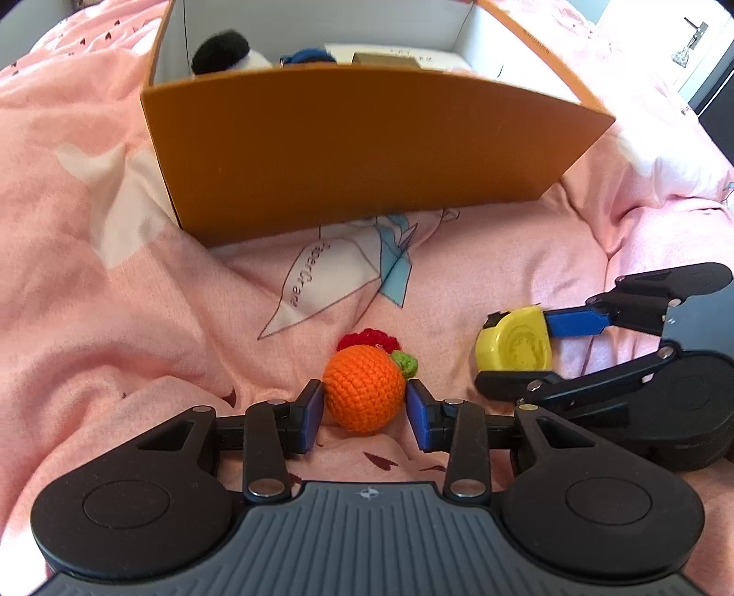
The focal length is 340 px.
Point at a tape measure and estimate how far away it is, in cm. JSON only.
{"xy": [514, 344], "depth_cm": 17.6}
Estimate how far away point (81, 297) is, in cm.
10.6
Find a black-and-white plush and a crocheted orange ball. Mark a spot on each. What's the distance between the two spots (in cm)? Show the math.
Black-and-white plush: at (220, 48), depth ≈ 12.2 cm
Crocheted orange ball: at (362, 394), depth ≈ 13.1 cm
Offset across the image ≈ 17.8 cm
Depth offset = 13.1 − 12.2 = 0.9 cm
Total distance = √(offset across the image² + depth offset²) = √(17.8² + 0.9²) = 17.8 cm
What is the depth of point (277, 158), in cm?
13.6
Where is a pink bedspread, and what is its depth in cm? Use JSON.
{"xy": [114, 321], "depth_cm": 11.0}
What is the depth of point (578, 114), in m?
0.158
